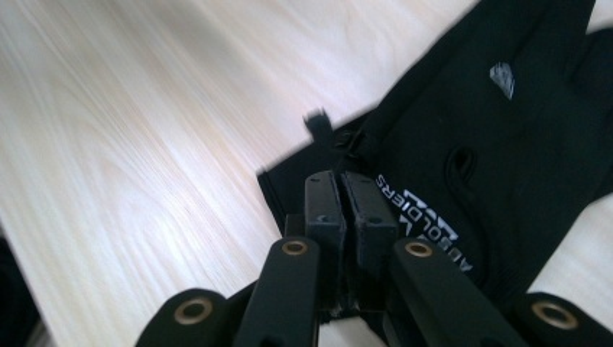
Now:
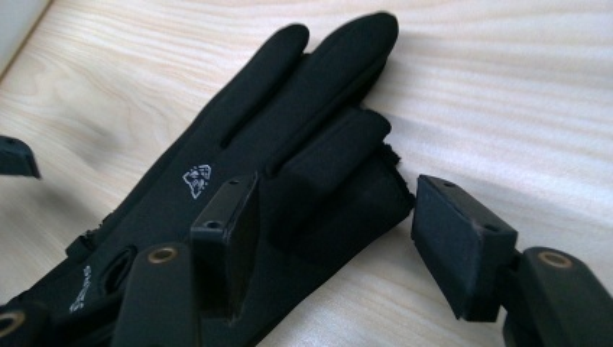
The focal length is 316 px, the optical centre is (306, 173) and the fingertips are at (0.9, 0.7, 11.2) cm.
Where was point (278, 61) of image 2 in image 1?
[560, 47]
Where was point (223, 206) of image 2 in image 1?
out of view
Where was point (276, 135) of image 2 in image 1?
[555, 109]
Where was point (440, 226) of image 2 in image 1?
out of view
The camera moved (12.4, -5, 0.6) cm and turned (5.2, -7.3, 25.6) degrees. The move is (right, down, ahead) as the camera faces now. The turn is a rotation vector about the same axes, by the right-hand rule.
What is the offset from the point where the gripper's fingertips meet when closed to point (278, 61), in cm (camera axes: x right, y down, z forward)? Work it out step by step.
Same point in image 1: (560, 47)
Lens distortion: small
Without the rotation = (560, 47) rotated by (-5.2, 7.3, -25.6) degrees = (536, -43)
Shift in x = 536 − 278 = 258 px
Pixels from centre = 536 − 306 = 230 px
Depth = (focal length × move right − pixels from centre × move ahead) / shift = (316 × 12.4 − 230 × 0.6) / 258 = (3918.4 − 138) / 258 = 3780.4 / 258 = 14.7 cm
Right of the camera = (x − centre x) × depth / focal length = (278 − 306) × 14.7 / 316 = -1.3 cm
Down from the camera = (y − centre y) × depth / focal length = (61 − 173) × 14.7 / 316 = -5.2 cm
Offset = (right, down, depth) − fingertips = (-1.3, -5.2, 14.7) − (0.9, 0.7, 11.2) = (-2.2, -5.9, 3.5) cm
Between the fingers? no
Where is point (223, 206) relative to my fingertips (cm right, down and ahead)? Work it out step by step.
Same point in image 1: out of view, so can't triangulate
Depth by eye ≈ 7.9 cm
Right of the camera = (x − centre x) × depth / focal length = (223 − 306) × 7.9 / 316 = -2.1 cm
Down from the camera = (y − centre y) × depth / focal length = (206 − 173) × 7.9 / 316 = 0.8 cm
Offset = (right, down, depth) − fingertips = (-2.1, 0.8, 7.9) − (0.9, 0.7, 11.2) = (-3.0, 0.1, -3.3) cm
Between the fingers? maybe
